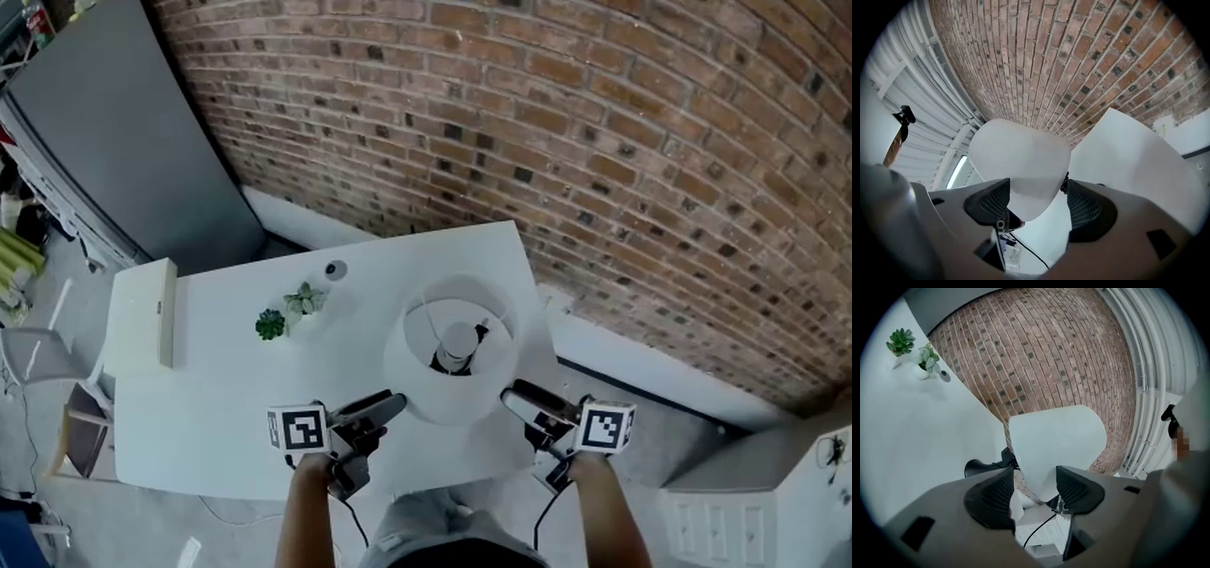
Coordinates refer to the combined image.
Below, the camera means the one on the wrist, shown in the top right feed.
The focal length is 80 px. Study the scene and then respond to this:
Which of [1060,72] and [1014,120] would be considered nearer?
[1060,72]

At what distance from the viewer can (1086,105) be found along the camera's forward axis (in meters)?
0.438

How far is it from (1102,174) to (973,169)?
494.9 cm

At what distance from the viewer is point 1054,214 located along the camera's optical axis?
323 millimetres

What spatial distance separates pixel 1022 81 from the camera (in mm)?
526

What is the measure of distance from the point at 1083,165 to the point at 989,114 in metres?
1.851

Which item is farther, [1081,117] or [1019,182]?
[1081,117]

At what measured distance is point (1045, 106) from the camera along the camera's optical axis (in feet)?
2.095

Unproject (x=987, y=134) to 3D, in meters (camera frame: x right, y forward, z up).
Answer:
(-0.074, 0.117, 0.007)

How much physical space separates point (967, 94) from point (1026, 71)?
64.28 inches

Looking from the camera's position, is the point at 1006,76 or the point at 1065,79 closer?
the point at 1065,79

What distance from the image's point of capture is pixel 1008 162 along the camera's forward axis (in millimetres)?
103

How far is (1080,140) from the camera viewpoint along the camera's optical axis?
0.787 m

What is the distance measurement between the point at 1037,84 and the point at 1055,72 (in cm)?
16.4

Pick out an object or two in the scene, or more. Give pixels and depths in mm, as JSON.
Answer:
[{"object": "shade", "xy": [1022, 155], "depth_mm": 104}]

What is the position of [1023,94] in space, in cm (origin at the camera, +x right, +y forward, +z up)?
(-10.2, 64.3, 38.2)

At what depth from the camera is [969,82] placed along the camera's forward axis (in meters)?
0.846

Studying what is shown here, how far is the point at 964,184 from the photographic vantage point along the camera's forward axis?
308.1cm
